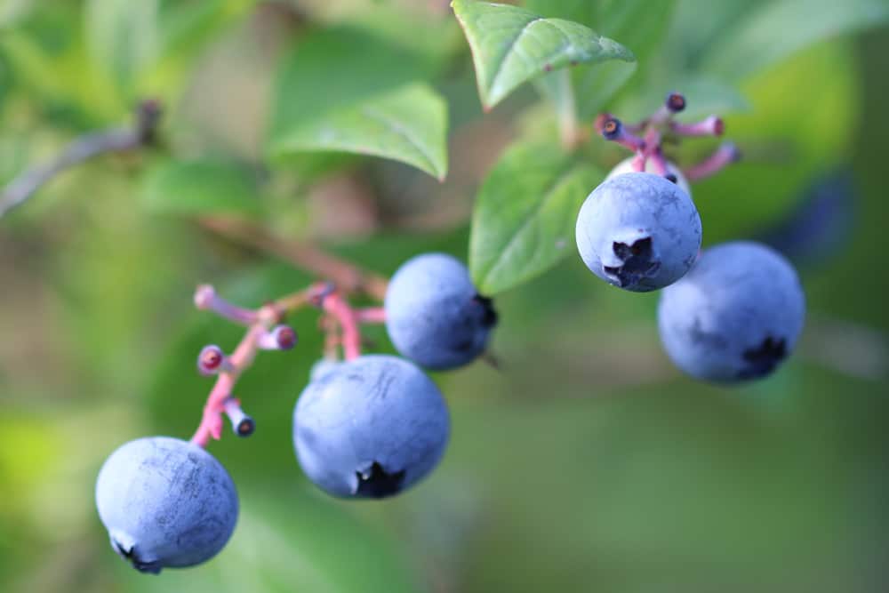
**Tell me which of the point at <260, 445> and the blueberry bush stem at pixel <271, 340> is more distant from the lens.**
The point at <260, 445> is deeper.

**Give me the range from the camera to the blueberry at pixel <370, 428>.**
Maybe 12.4 centimeters.

**In three-dimensional space, how far apart are the brown twig at pixel <302, 257> and the blueberry at pixel <370, 428>?**
Close to 3.8 centimeters.

**From the camera, how far is the brown twig at pixel <302, 257>?**
Around 15.8 centimeters.

**what depth is the point at <92, 385> at**
21.3 centimeters from the camera.

**camera to the point at <767, 148> distance pls**
I'd say 17.2 centimeters.

**So how far away from us is the point at <390, 415> in this picture?**
That's 12.4 centimeters.

